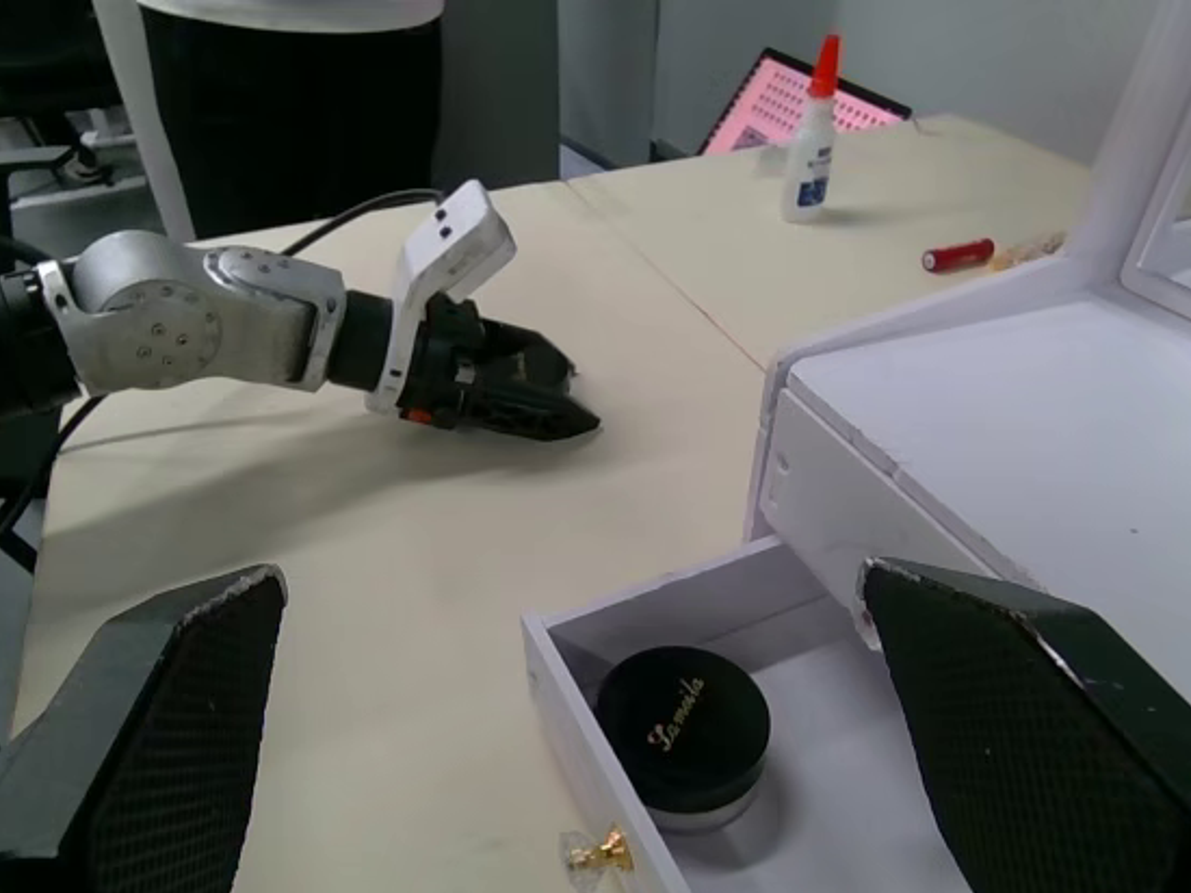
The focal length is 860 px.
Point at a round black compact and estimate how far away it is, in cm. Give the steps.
Location: (681, 714)
Endpoints: (649, 651), (737, 813)
Span in pixels = sqrt((737 - 649)^2 + (813 - 651)^2) = 184 px
Actual span: about 5.6 cm
Distance from the camera = focal length * actual span / span in pixels = 860 * 5.6 / 184 = 26.2 cm
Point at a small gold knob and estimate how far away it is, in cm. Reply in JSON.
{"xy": [590, 861], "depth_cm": 25.4}
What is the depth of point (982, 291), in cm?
28.5
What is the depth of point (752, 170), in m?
0.751
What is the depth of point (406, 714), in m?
0.324
